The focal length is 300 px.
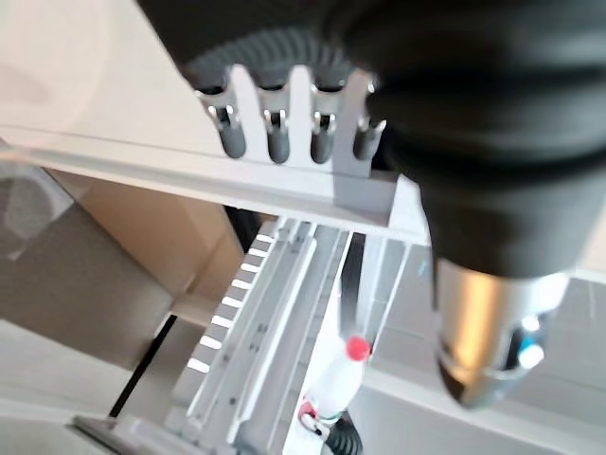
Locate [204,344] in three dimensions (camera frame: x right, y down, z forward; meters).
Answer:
(-0.145, 0.139, 0.412)

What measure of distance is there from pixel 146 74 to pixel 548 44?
1.353ft

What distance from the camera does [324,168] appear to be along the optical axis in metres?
0.356

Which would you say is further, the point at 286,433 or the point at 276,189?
the point at 276,189

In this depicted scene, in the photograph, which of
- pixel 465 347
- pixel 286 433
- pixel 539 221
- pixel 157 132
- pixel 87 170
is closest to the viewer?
pixel 539 221

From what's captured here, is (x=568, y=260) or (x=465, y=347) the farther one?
(x=465, y=347)

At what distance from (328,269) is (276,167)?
173 mm

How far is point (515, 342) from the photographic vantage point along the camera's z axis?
0.078m

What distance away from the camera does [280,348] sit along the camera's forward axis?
388 mm

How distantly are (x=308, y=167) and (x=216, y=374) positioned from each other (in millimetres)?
281

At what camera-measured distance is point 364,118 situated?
17.9 cm

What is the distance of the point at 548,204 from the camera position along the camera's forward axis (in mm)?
53

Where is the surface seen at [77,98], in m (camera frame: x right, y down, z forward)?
(-0.327, -0.207, 0.418)

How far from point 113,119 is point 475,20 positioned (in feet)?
1.682

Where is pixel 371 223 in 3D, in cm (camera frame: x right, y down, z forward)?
(7.8, -2.7, 36.9)

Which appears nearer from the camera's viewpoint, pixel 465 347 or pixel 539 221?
pixel 539 221

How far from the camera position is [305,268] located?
1.519 ft

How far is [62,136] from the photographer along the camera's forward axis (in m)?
0.506

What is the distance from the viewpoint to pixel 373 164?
13.36 inches

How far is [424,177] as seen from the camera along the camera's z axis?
63 mm

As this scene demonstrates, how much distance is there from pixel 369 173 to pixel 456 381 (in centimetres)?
27.4

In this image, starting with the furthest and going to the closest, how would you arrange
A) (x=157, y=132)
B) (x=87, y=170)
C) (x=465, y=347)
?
(x=87, y=170), (x=157, y=132), (x=465, y=347)

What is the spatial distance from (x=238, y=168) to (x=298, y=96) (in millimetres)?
154
